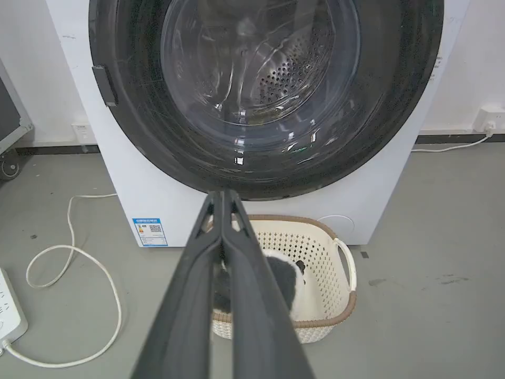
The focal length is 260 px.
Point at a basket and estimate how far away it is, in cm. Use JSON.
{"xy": [298, 236], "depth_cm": 60.7}
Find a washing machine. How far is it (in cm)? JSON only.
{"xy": [255, 96], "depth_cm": 48.1}
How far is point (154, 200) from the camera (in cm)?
58.9
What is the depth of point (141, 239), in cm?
67.7
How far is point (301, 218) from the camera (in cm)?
59.2
